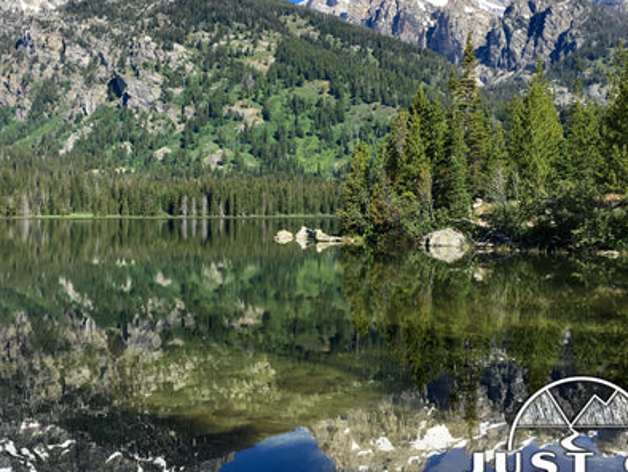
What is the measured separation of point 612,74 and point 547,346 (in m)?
68.6

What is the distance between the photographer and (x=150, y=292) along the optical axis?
3915cm

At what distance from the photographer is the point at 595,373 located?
17.5m

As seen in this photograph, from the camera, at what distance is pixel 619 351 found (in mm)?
20006

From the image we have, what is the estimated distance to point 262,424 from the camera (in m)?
15.0

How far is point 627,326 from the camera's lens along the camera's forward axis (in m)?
24.3

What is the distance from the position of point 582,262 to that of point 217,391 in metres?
42.8

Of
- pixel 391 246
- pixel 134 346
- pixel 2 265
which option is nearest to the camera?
pixel 134 346

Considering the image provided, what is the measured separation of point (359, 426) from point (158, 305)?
70.9 ft

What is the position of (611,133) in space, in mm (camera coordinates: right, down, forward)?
(27310, -9555, 58351)

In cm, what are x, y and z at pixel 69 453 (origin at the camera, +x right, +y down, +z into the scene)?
(-544, 483, 1334)

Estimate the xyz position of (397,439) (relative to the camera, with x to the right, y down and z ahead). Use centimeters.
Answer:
(181, 446, 1383)

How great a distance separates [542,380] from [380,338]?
26.1 feet

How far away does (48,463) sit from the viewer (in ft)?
42.5

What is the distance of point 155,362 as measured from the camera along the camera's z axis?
2080cm

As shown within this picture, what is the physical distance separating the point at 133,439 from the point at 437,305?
66.8 feet

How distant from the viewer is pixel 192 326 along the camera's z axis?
1111 inches

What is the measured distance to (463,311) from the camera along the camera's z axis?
29.2m

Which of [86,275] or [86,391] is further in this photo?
[86,275]

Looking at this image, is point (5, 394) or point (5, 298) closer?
point (5, 394)

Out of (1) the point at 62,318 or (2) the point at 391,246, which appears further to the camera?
(2) the point at 391,246

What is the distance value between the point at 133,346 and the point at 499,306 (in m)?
17.2

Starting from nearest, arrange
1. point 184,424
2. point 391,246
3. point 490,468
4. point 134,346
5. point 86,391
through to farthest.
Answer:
1. point 490,468
2. point 184,424
3. point 86,391
4. point 134,346
5. point 391,246
